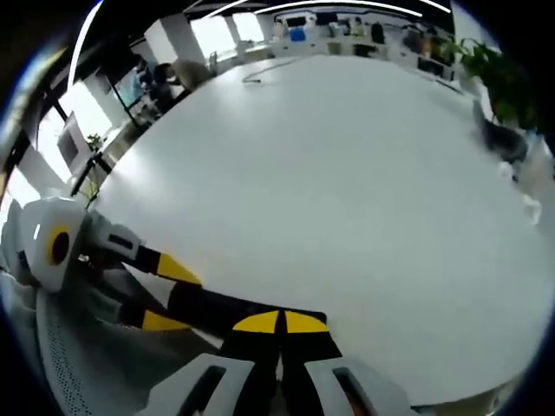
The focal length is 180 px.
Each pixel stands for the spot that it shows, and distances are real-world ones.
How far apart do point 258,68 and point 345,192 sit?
0.875 m

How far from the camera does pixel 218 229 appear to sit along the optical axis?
19.6 centimetres

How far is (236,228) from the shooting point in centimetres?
19.1

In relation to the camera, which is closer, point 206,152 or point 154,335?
point 154,335

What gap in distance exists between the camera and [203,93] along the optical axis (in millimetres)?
597

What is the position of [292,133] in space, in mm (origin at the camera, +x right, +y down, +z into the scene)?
(21, -140, 257)

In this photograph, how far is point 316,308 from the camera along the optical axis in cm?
13.5

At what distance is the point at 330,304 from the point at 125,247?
18.5cm

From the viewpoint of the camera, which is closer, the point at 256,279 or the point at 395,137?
the point at 256,279

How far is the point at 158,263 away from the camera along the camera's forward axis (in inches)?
5.37

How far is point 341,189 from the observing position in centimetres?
18.6

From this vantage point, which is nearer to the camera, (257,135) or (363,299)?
(363,299)

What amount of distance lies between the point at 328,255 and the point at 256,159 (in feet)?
0.538

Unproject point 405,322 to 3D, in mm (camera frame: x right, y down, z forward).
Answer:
(103, 81, 108)

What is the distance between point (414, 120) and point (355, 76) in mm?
283

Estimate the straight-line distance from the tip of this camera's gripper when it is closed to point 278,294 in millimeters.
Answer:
23

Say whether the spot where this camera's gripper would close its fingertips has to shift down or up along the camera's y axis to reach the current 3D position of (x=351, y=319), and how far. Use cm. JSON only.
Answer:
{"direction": "down", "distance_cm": 2.0}

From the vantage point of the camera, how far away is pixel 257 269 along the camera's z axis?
163 mm

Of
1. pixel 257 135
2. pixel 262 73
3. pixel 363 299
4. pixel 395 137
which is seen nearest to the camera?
pixel 363 299

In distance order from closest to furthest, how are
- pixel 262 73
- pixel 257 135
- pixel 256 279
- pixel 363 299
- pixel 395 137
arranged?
pixel 363 299
pixel 256 279
pixel 395 137
pixel 257 135
pixel 262 73

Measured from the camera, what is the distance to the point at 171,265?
0.146 metres

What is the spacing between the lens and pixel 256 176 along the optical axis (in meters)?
0.224

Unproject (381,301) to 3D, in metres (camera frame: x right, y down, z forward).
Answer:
(0.083, 0.063, 0.123)

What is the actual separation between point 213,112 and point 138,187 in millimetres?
271

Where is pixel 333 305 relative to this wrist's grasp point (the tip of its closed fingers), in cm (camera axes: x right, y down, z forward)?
(3.2, 1.0, 0.5)

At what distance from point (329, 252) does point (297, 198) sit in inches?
2.67

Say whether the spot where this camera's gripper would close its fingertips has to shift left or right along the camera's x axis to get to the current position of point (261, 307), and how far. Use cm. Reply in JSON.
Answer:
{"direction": "left", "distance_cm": 2.5}
